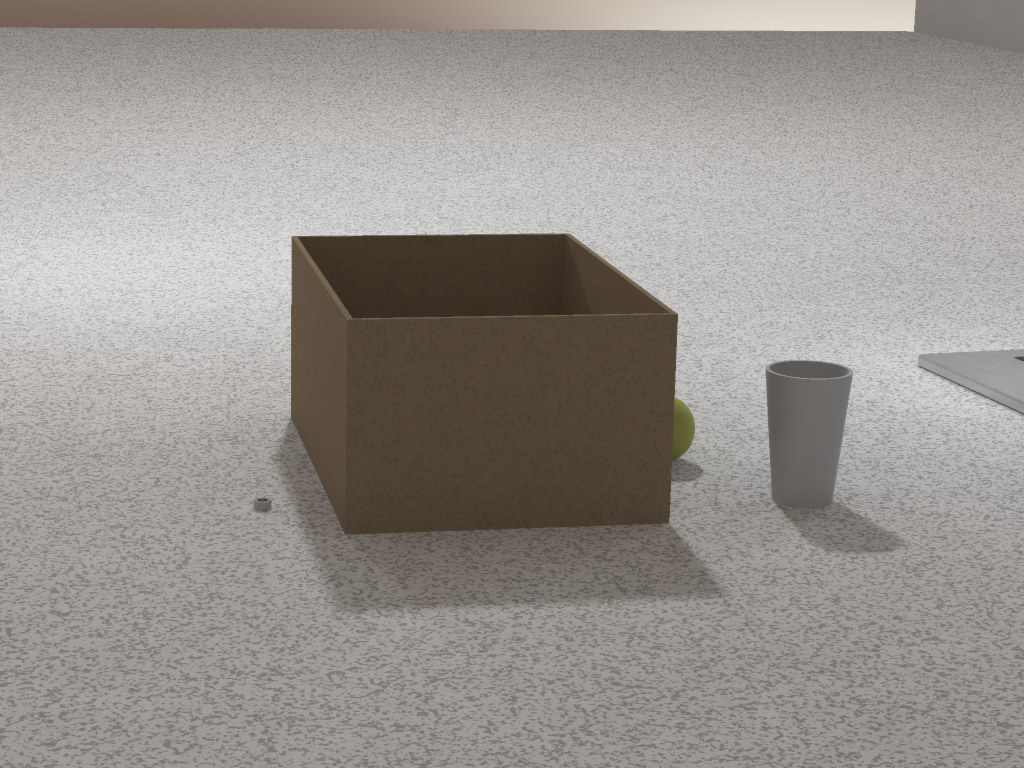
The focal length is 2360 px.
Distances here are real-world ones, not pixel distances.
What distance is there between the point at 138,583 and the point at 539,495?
13.14 inches

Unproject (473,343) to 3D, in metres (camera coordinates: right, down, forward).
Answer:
(-0.030, -0.031, 1.813)

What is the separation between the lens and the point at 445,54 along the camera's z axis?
5.802 metres

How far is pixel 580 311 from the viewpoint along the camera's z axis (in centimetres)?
214.5

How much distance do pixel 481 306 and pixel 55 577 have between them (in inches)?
24.18

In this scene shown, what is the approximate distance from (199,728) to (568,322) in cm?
52.7

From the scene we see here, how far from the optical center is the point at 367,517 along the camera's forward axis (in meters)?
1.828

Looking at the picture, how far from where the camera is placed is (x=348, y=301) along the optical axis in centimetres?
217.1

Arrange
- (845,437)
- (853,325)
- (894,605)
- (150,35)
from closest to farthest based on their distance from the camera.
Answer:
(894,605) < (845,437) < (853,325) < (150,35)

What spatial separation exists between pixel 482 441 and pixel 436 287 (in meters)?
0.379

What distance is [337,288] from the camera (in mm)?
2166

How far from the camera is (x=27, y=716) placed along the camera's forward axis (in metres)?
1.440

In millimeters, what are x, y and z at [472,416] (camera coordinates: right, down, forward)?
(-31, 25, 1826)

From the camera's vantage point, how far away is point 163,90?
4.858m

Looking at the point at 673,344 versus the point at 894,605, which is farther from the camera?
the point at 673,344

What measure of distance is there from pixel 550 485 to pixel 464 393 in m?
0.103

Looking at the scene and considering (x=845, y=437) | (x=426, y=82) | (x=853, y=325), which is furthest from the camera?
(x=426, y=82)

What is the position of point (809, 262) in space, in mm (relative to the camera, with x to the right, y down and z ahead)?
(386, -158, 3061)

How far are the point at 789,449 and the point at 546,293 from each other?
0.373 metres

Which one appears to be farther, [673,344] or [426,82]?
[426,82]

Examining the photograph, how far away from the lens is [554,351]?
1828mm

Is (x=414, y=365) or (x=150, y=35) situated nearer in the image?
(x=414, y=365)

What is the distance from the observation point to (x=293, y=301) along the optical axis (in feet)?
7.043
